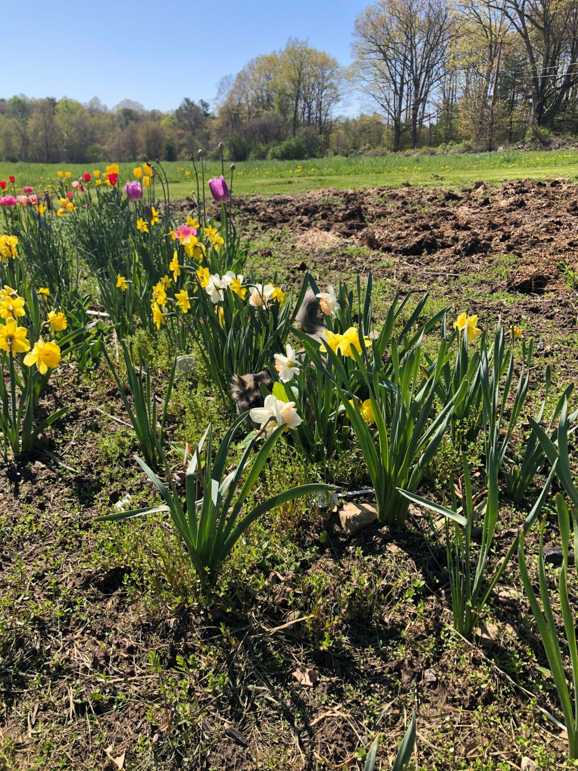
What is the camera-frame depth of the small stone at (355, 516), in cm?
183.6
